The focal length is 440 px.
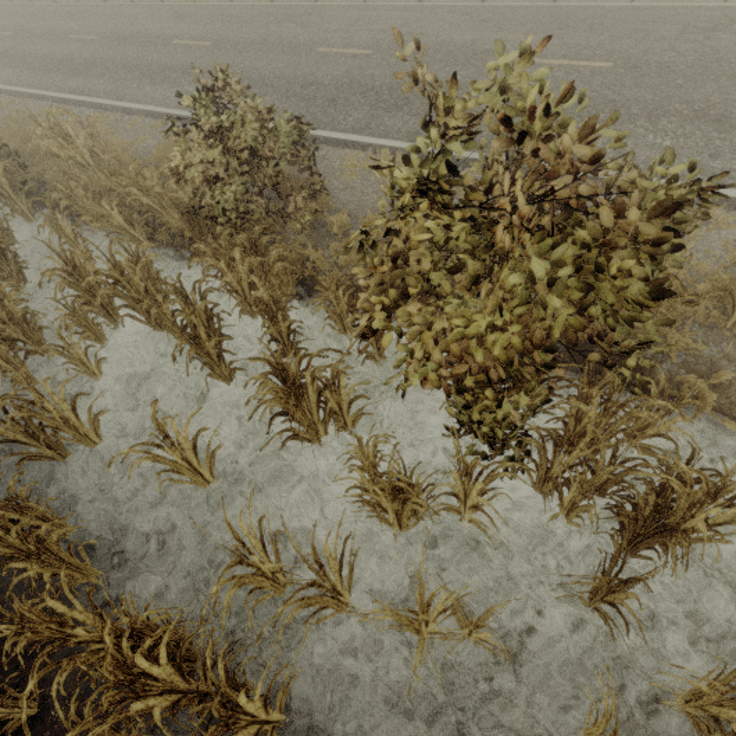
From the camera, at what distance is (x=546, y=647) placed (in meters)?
4.39

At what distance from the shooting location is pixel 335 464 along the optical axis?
5836 mm

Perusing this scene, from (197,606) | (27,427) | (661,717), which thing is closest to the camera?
(661,717)

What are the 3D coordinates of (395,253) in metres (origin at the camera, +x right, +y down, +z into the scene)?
(0.23, -1.00, 3.86)

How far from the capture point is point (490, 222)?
3486 millimetres

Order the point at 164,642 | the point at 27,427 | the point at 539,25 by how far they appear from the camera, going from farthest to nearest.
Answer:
the point at 539,25 > the point at 27,427 > the point at 164,642

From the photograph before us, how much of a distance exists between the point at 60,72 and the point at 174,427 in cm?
1667

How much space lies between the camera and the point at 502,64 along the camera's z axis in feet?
11.3

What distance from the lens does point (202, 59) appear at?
13228 mm

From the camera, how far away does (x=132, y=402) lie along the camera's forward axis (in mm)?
6885

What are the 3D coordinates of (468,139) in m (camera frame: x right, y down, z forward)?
(0.85, -1.95, 3.78)

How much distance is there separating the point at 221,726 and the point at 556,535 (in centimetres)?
369

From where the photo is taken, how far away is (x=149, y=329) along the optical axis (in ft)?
25.5

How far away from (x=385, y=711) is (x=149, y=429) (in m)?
4.72

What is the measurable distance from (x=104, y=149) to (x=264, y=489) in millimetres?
8434

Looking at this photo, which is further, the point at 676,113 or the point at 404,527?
the point at 676,113

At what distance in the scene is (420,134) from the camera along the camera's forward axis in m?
9.10

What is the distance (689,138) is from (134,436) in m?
10.3

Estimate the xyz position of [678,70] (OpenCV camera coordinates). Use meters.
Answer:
(6.11, -5.88, 8.79)

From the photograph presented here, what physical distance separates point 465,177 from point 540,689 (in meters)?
4.59

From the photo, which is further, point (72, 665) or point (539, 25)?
point (539, 25)

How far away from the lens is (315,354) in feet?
15.4

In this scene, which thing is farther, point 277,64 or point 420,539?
point 277,64
